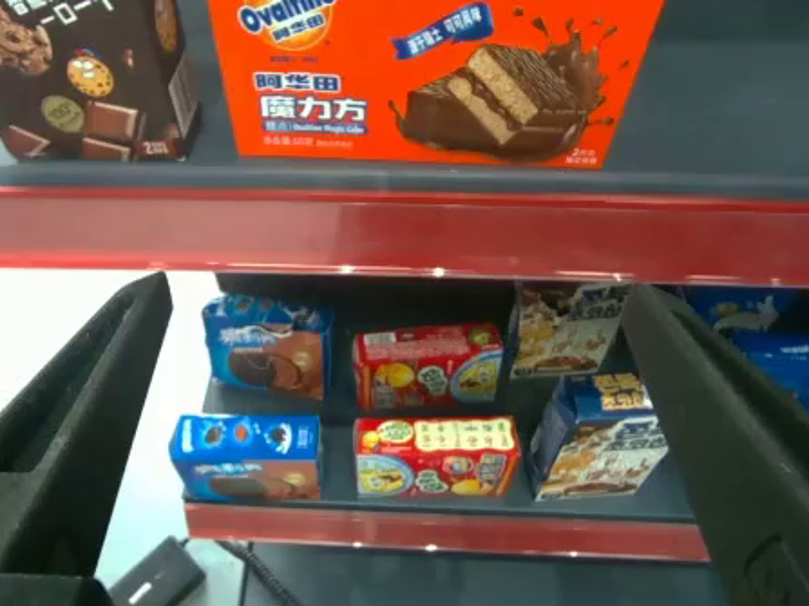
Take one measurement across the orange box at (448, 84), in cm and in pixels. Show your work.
Physical size ≈ 15.6 cm
Opposite edges: (225, 84), (630, 84)
Size in the image = 630 − 225 = 405 px
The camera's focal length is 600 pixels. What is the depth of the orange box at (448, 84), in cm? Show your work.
Depth = focal length × physical size / size in the image = 600 × 15.6 / 405 = 23.1 cm
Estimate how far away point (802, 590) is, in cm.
7.5
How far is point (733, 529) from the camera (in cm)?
9.0
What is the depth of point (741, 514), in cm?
8.8
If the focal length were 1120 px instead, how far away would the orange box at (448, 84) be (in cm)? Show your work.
Depth = focal length × physical size / size in the image = 1120 × 15.6 / 405 = 43.1 cm
